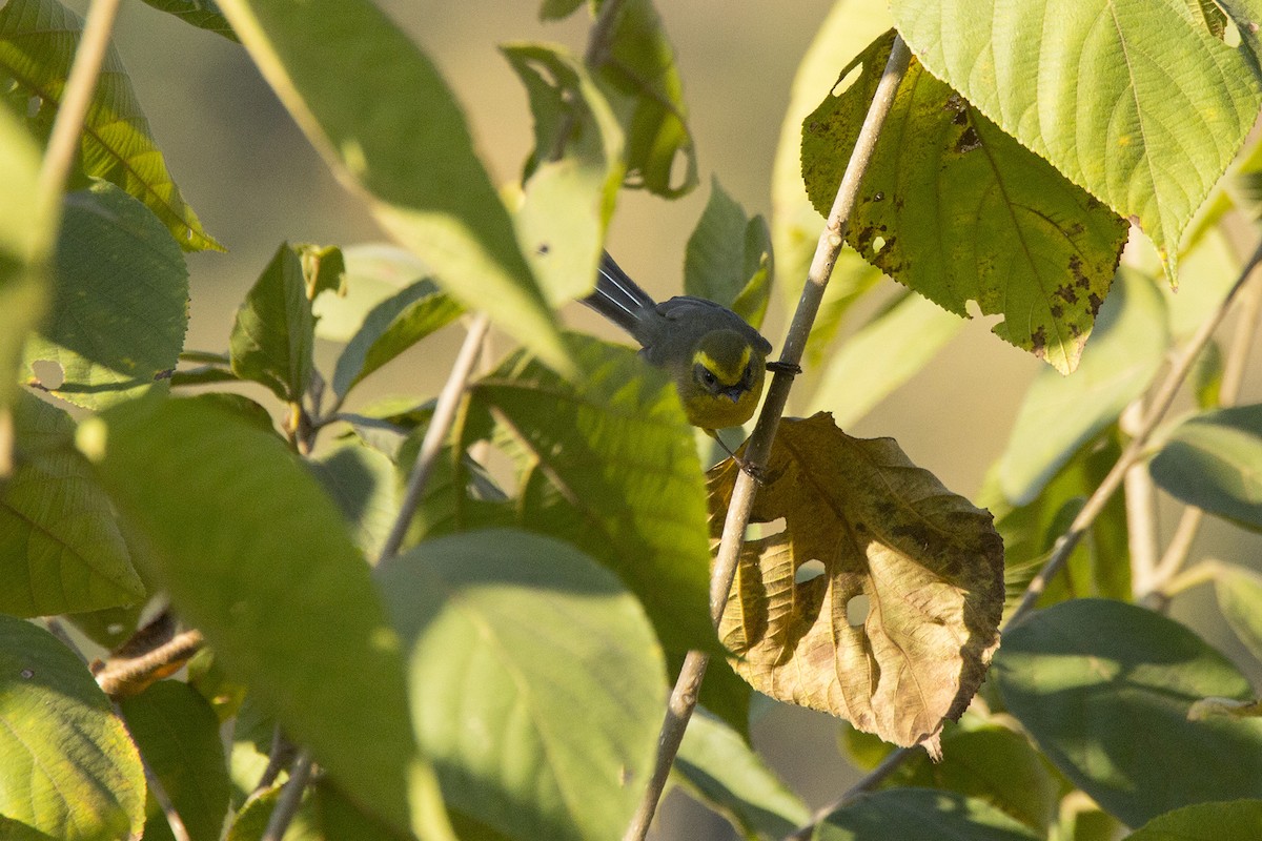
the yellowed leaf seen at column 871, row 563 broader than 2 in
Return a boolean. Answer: True
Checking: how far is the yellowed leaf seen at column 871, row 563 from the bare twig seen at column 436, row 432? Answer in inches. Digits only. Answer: 8.7
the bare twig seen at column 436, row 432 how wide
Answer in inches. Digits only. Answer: 0.2
